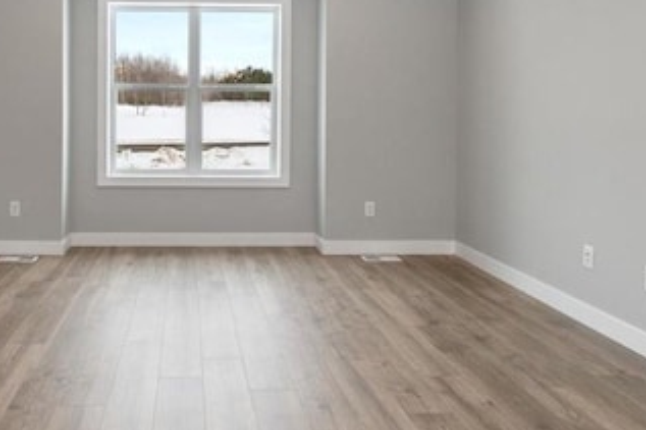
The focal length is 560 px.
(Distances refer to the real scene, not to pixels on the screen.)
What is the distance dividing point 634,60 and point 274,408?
95.2 inches

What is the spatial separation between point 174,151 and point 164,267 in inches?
47.8

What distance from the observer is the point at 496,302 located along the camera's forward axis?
3831mm

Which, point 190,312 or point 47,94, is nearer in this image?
point 190,312

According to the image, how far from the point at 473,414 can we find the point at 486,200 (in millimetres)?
2428

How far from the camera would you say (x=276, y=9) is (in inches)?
186

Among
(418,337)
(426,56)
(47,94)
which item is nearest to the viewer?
(418,337)

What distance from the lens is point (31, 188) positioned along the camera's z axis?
4131 millimetres

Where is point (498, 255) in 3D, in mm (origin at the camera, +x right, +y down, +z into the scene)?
(1176, 248, 4427)

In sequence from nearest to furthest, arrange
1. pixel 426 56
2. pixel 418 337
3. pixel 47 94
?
pixel 418 337
pixel 47 94
pixel 426 56

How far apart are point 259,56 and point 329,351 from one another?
2900mm

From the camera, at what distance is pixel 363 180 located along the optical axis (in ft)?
15.7

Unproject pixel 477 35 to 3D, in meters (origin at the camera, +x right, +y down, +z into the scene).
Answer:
(1.15, -1.39, 4.50)

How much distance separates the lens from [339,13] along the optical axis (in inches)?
178

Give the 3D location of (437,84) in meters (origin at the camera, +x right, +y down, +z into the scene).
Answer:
(0.90, -1.09, 4.81)

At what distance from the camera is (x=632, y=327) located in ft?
10.6

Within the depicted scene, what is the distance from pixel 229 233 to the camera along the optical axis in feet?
15.9

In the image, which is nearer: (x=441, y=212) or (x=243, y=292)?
(x=243, y=292)

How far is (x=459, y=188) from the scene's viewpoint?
4951mm

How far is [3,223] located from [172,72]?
191 centimetres

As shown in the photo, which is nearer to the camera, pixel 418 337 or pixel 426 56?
pixel 418 337

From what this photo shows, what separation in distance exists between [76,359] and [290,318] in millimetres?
1190

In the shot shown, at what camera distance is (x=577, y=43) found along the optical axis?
3465mm
